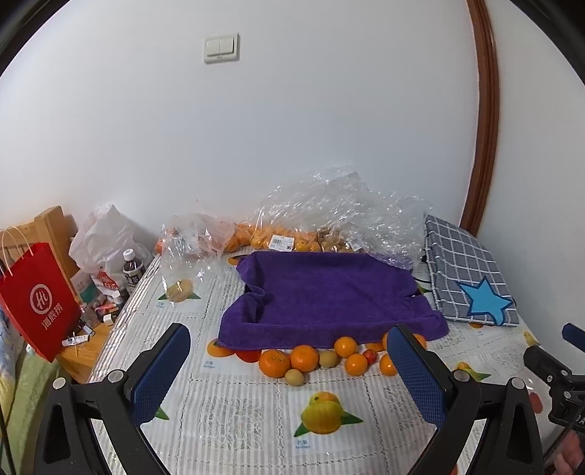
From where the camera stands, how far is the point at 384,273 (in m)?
0.48

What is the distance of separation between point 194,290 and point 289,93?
20.07 inches

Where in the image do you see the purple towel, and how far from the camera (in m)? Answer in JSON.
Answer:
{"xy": [324, 299], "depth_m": 0.426}

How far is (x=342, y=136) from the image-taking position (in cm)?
57.2

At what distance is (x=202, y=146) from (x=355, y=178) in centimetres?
41.6

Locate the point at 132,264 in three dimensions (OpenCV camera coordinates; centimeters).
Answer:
(-39.4, 5.9, 48.3)

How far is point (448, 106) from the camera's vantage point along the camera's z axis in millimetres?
522

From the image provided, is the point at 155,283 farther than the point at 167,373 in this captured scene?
Yes

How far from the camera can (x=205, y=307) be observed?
39.4cm

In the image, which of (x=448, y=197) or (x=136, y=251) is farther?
(x=448, y=197)

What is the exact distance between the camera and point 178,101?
49.2 centimetres

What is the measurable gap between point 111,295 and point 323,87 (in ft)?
2.70

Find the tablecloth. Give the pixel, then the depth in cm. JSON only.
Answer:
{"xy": [232, 414], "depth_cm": 22.5}

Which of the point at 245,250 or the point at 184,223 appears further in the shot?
the point at 245,250

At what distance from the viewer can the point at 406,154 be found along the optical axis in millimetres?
597

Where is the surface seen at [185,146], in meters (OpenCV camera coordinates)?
(-0.282, -0.249, 0.552)

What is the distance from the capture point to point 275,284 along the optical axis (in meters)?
0.46

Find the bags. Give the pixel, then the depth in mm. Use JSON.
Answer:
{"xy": [312, 222], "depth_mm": 597}

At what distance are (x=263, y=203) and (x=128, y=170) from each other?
1.404 feet

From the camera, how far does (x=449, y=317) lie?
36.1cm
